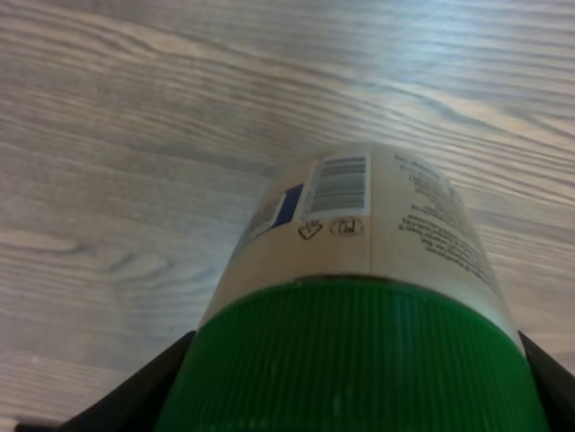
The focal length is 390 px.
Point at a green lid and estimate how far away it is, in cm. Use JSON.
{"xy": [333, 353], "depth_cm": 5.1}
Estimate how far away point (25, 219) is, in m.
0.291
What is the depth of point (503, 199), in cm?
28.3
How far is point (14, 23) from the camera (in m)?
0.241
